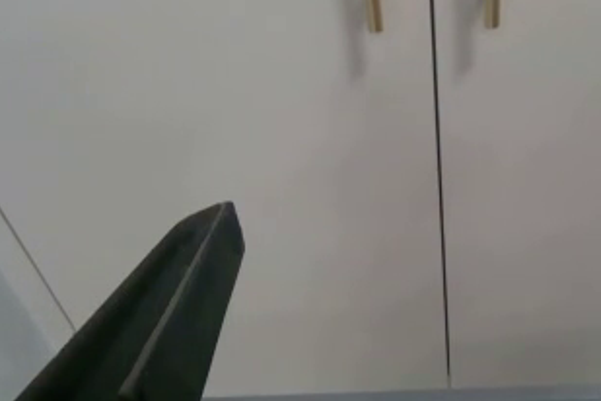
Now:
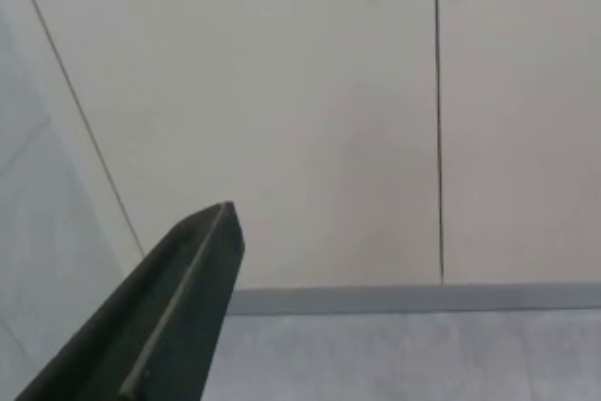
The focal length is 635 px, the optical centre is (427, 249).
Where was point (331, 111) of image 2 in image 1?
[310, 211]
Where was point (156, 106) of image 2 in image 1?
[94, 209]
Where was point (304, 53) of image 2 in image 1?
[272, 147]
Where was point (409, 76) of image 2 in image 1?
[405, 171]
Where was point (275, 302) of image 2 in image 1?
[258, 399]
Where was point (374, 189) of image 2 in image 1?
[366, 293]
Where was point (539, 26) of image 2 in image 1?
[569, 111]
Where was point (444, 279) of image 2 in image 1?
[451, 382]
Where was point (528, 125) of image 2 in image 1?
[553, 222]
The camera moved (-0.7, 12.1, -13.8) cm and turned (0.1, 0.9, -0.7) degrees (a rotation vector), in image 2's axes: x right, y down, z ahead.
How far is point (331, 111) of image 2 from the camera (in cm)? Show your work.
Match in image 1: (310, 211)
Lens distortion: small
Without the rotation = (310, 211) rotated by (-0.1, -0.9, 0.7) degrees = (300, 211)
Shift in y = 211 - 111 = 100 px
Pixels from centre = 211 - 249 = -38 px
Depth = (focal length * move down - pixels from centre * move ahead) / shift = (635 * 12.1 - (-38) * (-13.8)) / 100 = (7683.5 - 524.4) / 100 = 7159.1 / 100 = 71.6 cm
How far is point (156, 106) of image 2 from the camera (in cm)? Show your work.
Match in image 1: (94, 209)
Lens distortion: small
Without the rotation = (94, 209) rotated by (-0.1, -0.9, 0.7) degrees = (82, 206)
Shift in y = 206 - 106 = 100 px
Pixels from centre = 206 - 249 = -43 px
Depth = (focal length * move down - pixels from centre * move ahead) / shift = (635 * 12.1 - (-43) * (-13.8)) / 100 = (7683.5 - 593.4) / 100 = 7090.1 / 100 = 70.9 cm
